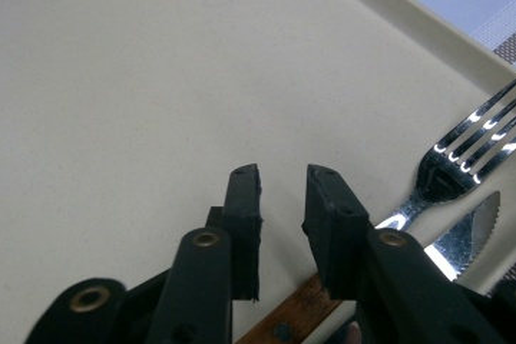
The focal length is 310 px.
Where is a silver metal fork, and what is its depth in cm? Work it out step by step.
Position in the image: (449, 178)
Edges: (445, 137), (483, 179)
Span in the image = √((483 - 445)² + (179 - 137)²) = 57 px
Real span ≈ 2.4 cm
Distance from the camera = focal length × real span / span in the image = 310 × 2.4 / 57 = 13.1 cm
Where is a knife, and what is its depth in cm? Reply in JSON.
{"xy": [456, 248], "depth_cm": 12.0}
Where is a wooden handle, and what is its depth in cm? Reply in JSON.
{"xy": [288, 324], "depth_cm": 11.2}
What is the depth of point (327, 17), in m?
0.171
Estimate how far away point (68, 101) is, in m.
0.164
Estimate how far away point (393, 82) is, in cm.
15.3
